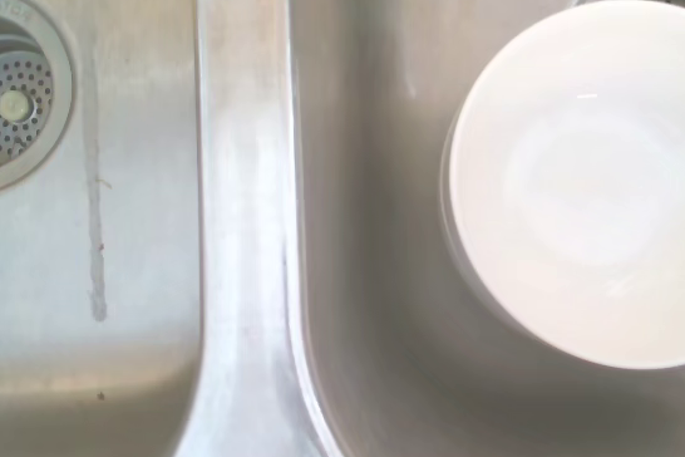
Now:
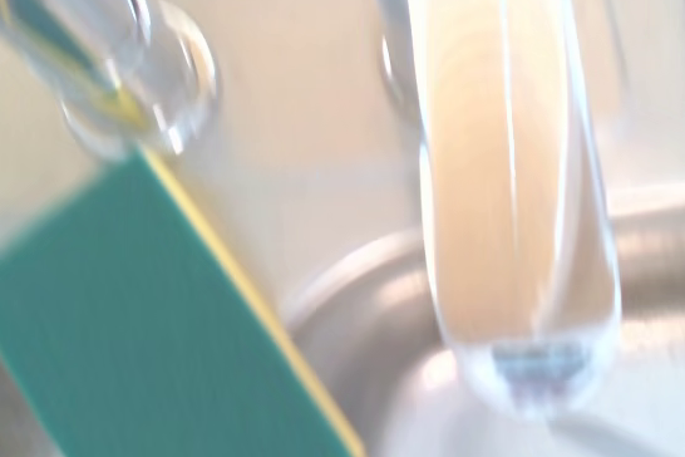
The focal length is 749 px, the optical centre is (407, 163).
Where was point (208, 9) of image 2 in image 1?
out of view
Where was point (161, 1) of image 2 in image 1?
out of view
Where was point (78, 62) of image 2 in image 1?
out of view
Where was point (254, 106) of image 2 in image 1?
out of view
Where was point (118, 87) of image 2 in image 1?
out of view
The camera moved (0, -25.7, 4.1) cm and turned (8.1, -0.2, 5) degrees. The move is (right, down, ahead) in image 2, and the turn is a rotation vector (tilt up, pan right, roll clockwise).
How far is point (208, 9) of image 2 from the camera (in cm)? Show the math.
Match in image 1: out of view, so can't triangulate
Depth ≈ 24.3 cm
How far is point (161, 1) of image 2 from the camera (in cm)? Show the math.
Match in image 1: out of view, so can't triangulate
Depth ≈ 24.4 cm
